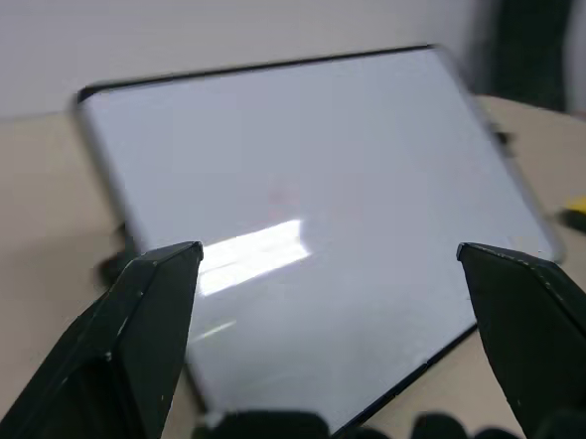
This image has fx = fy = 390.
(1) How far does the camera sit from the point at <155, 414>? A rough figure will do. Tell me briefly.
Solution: Roughly 70 mm.
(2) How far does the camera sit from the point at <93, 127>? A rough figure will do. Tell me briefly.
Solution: Roughly 169 mm.
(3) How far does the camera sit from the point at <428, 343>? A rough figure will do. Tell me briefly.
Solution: Roughly 193 mm.
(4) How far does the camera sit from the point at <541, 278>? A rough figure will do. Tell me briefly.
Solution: Roughly 72 mm.
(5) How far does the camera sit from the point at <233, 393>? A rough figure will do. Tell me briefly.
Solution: Roughly 152 mm.
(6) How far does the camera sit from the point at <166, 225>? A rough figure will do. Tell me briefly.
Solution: Roughly 167 mm.
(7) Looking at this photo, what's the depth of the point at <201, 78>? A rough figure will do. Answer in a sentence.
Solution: I'd say 200 mm.
